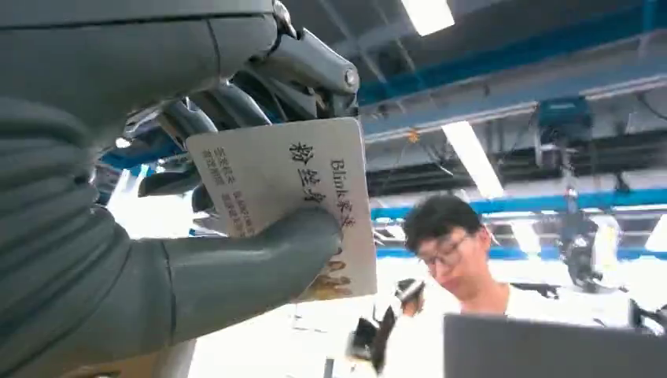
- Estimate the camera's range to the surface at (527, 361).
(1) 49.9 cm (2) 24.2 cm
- (2)
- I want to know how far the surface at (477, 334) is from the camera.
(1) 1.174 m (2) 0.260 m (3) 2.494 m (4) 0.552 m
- (2)
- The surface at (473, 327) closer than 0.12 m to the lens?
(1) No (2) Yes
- (1)
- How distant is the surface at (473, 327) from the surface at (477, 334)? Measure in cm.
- 0.6 cm
